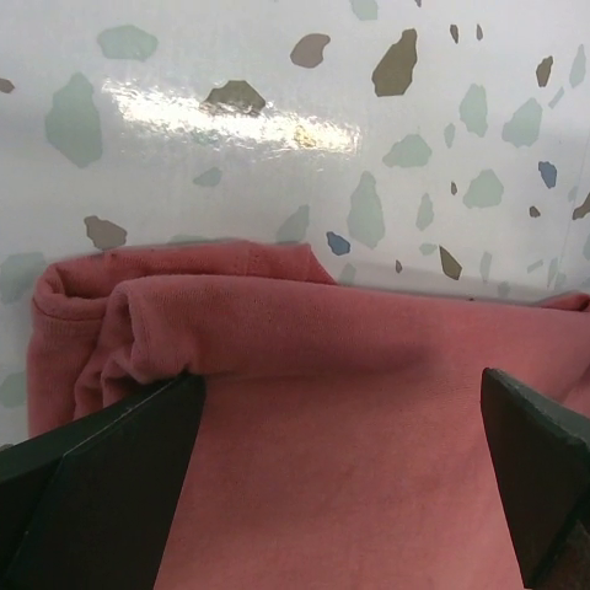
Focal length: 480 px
Find: distance between gripper tips and the cloth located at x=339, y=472.
My estimate: 0.046 m.

